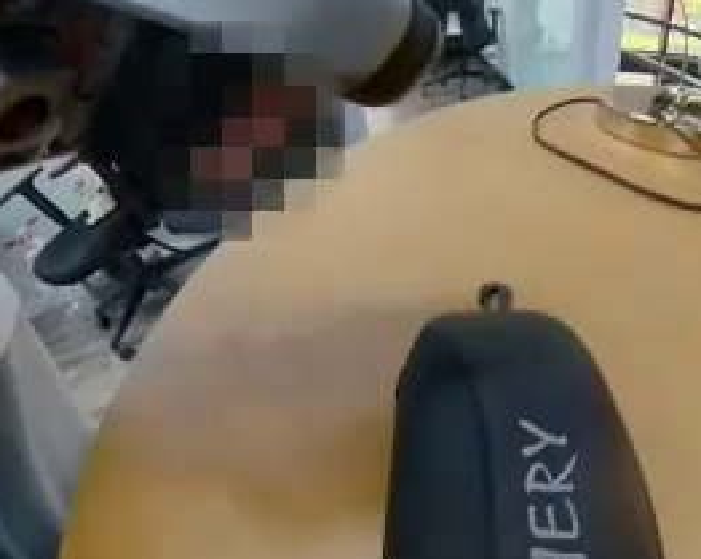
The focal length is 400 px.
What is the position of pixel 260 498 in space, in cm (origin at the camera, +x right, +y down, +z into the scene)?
(-4.0, 8.2, 15.1)

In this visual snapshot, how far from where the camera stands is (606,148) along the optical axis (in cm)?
30.5

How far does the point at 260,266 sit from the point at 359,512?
188mm

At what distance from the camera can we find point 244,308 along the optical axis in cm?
25.3

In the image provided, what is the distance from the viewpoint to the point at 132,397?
22.7 centimetres

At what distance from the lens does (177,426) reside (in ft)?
0.65

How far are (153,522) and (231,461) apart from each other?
44mm

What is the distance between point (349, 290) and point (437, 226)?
73 mm

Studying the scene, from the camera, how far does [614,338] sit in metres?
0.15

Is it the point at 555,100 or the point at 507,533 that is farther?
the point at 555,100

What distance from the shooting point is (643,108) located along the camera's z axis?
32.5 centimetres

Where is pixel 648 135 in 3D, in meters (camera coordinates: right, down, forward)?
(0.242, -0.146, 0.298)

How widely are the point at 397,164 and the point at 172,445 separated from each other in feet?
0.88

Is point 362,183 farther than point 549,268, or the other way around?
point 362,183

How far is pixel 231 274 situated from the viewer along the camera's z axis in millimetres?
291

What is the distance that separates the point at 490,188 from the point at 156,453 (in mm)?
261

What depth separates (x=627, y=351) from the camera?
0.15 m

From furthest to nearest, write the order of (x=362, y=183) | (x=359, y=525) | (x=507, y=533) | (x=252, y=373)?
(x=362, y=183) > (x=252, y=373) > (x=359, y=525) > (x=507, y=533)

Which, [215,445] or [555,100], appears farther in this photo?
[555,100]

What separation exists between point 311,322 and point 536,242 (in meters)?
0.14

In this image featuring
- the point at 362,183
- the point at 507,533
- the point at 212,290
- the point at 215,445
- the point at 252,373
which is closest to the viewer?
the point at 507,533

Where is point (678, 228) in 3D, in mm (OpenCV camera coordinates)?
(195, -46, 203)

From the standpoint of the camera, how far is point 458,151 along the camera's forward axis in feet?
1.16
